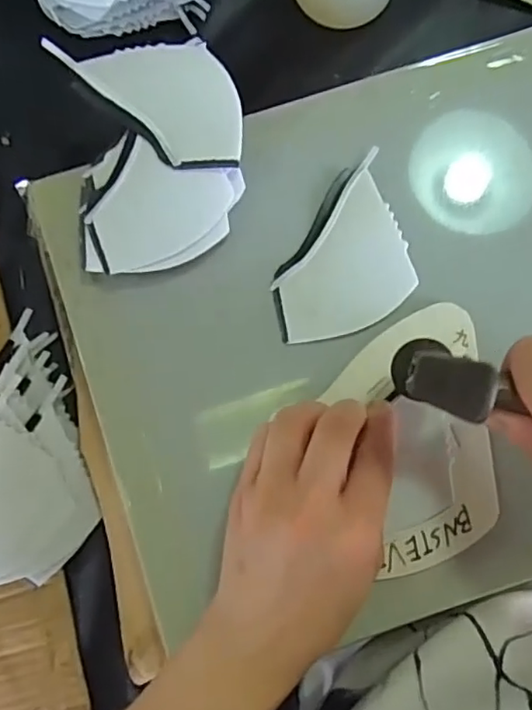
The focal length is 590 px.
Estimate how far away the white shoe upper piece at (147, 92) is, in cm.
32.1
